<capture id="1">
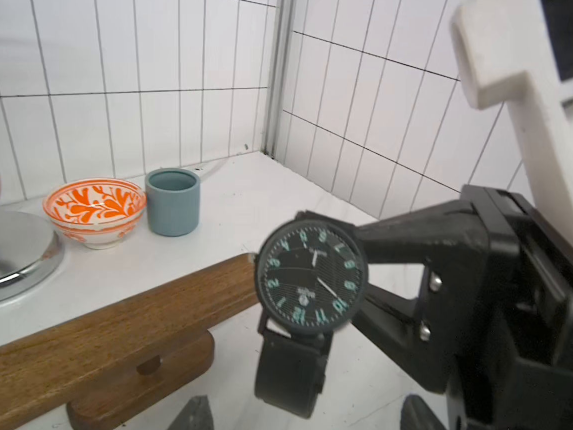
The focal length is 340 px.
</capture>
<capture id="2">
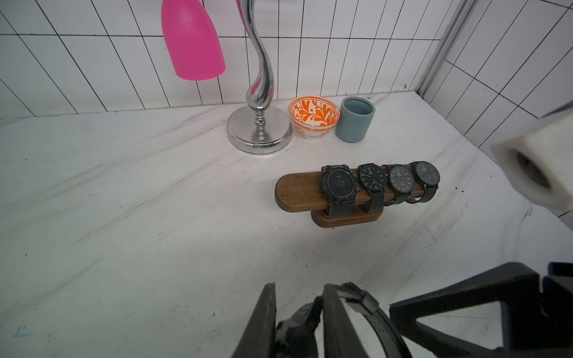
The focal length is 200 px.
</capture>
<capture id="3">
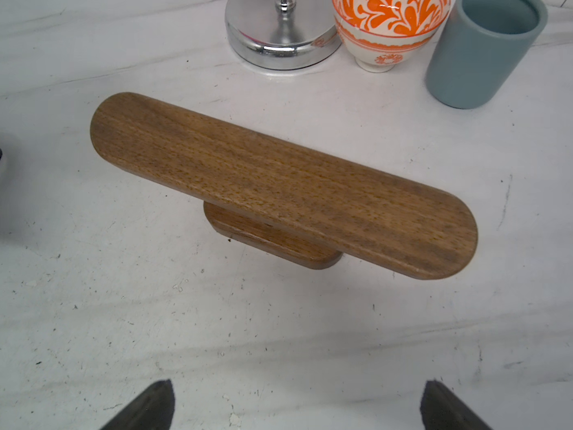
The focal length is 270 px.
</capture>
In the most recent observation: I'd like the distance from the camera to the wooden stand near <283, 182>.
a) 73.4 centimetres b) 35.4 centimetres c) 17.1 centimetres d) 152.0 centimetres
c)
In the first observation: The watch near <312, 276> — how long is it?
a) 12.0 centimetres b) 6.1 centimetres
b)
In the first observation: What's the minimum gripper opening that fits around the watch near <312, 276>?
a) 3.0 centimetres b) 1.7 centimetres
a)
